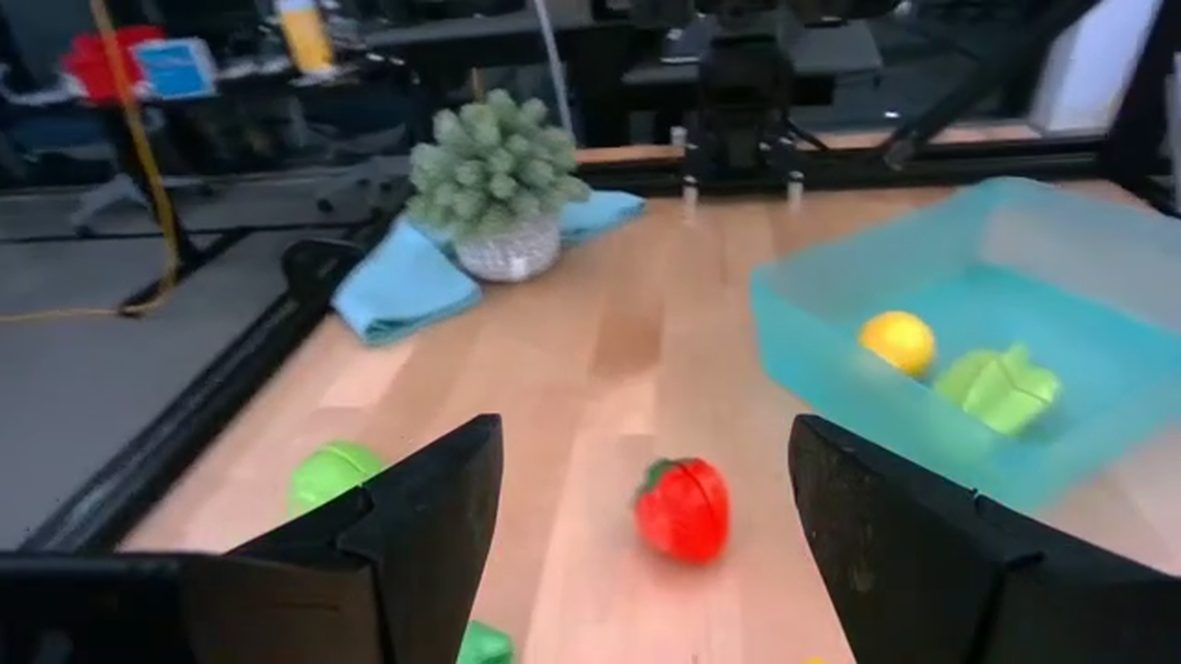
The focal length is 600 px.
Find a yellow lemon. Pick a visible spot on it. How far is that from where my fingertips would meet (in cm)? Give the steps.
Where the fingertips would meet: at (651, 442), depth ≈ 11.0 cm
Yellow lemon: at (895, 334), depth ≈ 35.0 cm
Ahead = object depth - fingertip depth = 35.0 - 11.0 = 24.0 cm
Right of the fingertips ≈ 16.6 cm
Down from the fingertips ≈ -2.1 cm
Straight-line distance = sqrt(ahead^2 + right^2 + down^2) = sqrt(24.0^2 + 16.6^2 + (-2.1)^2) = 29.3 cm
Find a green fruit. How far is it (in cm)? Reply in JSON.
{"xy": [342, 463], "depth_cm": 31.0}
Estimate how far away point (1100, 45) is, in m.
1.35
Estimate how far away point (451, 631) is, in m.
0.08
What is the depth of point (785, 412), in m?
0.36
